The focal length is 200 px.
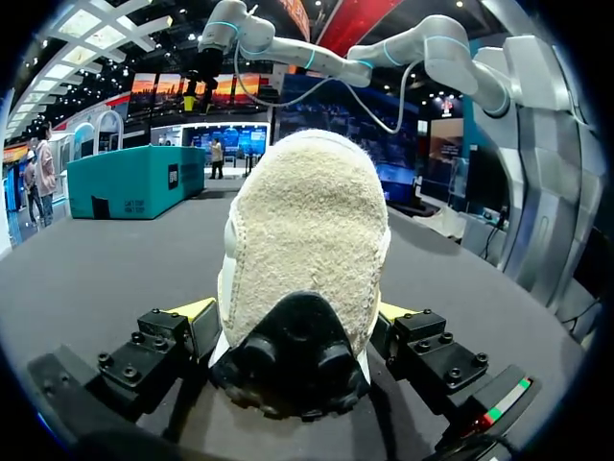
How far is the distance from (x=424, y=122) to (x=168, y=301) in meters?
6.371

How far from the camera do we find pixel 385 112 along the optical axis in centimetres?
224.1

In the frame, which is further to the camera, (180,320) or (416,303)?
(416,303)

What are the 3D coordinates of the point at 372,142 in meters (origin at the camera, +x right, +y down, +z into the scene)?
(0.930, -1.131, 2.347)

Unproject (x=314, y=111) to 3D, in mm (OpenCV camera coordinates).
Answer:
(156, -1386, 2099)

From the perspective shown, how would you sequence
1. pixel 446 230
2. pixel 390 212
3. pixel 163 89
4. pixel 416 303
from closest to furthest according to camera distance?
pixel 416 303 → pixel 390 212 → pixel 446 230 → pixel 163 89

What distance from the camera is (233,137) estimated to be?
5328 mm

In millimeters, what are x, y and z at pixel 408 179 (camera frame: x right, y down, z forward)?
(1575, -747, 2625)

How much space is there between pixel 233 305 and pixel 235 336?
12mm

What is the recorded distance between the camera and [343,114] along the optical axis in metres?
2.157

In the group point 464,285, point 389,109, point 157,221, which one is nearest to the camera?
point 464,285

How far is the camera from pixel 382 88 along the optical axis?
4.444 meters

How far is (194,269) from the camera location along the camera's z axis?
19.0 centimetres

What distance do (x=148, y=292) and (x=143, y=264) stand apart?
5.9 centimetres

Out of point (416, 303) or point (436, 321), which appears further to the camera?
point (416, 303)

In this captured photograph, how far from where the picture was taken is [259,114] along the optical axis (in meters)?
5.272

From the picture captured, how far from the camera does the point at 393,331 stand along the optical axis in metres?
0.073

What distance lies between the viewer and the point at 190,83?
1.155 feet

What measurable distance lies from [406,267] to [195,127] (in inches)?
258.38

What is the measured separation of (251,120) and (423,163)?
5.066 metres

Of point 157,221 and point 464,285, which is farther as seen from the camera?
point 157,221

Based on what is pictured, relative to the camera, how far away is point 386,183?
262.1 cm

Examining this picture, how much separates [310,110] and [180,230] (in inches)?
90.58
